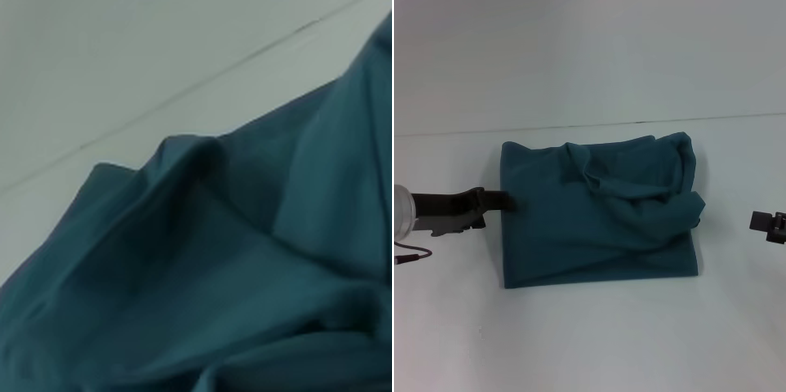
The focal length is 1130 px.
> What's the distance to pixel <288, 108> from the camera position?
485 mm
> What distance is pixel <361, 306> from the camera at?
341 mm
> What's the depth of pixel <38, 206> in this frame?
649 mm
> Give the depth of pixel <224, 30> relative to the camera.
577 mm
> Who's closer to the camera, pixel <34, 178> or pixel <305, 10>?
Pixel <305, 10>
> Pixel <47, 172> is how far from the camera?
666 mm
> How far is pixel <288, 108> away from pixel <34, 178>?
236 mm
